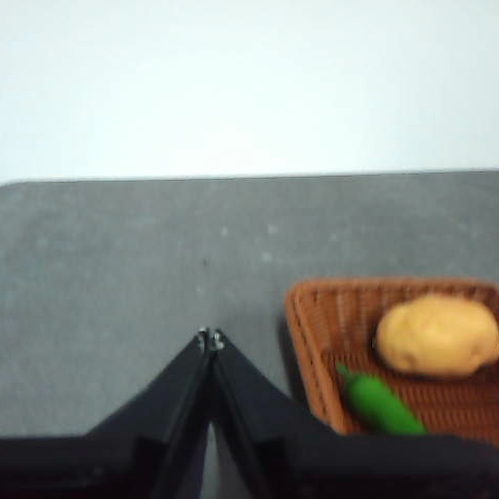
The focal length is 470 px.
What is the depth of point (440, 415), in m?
0.352
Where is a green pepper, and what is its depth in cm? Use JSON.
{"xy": [374, 404], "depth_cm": 32.6}
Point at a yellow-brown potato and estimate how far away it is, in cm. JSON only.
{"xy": [435, 335], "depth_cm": 35.3}
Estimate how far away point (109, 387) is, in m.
0.396
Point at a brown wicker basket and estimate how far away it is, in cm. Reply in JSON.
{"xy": [333, 314], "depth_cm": 41.8}
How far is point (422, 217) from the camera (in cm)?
65.8
